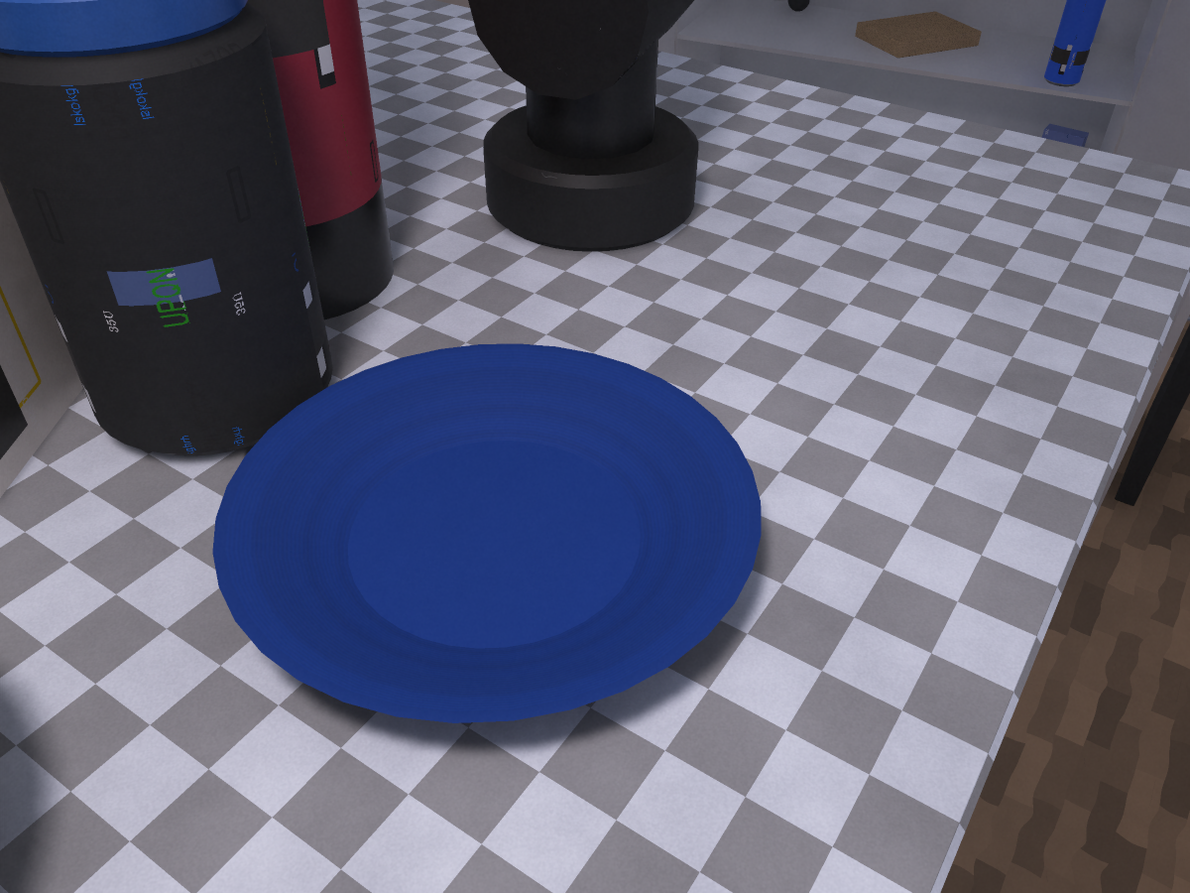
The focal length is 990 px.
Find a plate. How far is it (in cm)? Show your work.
Pixel: (487, 533)
Edge pixels: (213, 544), (760, 522)
Size in the image = √((760 - 213)² + (544 - 522)²) = 547 px
Physical size ≈ 14.8 cm
Depth = focal length · physical size / size in the image = 990 · 14.8 / 547 = 26.8 cm
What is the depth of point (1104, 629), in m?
1.48
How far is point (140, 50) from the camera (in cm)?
24.3
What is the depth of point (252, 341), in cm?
29.9
